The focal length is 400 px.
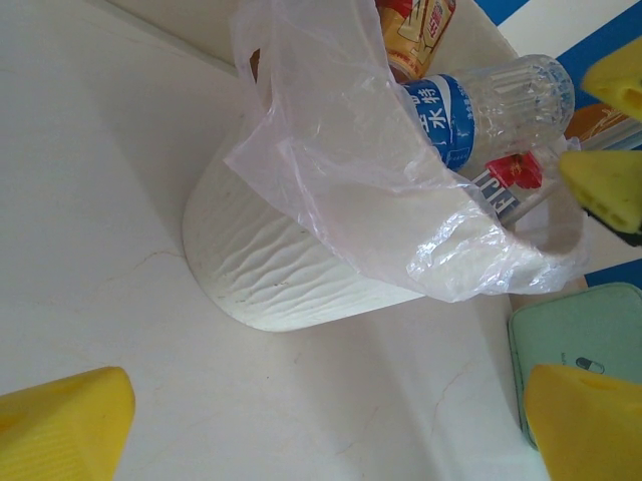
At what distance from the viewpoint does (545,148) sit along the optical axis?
350 millimetres

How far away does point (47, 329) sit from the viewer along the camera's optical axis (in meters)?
0.316

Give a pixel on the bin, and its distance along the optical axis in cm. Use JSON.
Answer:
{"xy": [291, 271], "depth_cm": 30.4}

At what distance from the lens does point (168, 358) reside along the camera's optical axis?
1.190 feet

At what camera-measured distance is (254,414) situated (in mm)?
392

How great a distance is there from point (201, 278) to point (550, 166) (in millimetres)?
344

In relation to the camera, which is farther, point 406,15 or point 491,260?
point 406,15

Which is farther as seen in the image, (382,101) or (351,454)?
(351,454)

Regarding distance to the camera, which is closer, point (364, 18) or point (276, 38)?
point (364, 18)

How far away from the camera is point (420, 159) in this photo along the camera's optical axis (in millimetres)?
184

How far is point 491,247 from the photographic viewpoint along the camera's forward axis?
0.205 metres

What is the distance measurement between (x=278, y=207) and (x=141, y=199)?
0.761 feet

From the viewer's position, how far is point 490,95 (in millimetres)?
245

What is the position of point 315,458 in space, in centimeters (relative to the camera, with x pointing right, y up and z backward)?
(-0.6, -23.1, -41.3)

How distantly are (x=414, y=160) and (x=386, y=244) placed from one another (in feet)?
0.169

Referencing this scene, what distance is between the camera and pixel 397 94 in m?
0.179

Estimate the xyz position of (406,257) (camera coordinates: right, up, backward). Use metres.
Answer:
(0.047, -0.009, -0.218)

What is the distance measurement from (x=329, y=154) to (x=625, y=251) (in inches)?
30.17
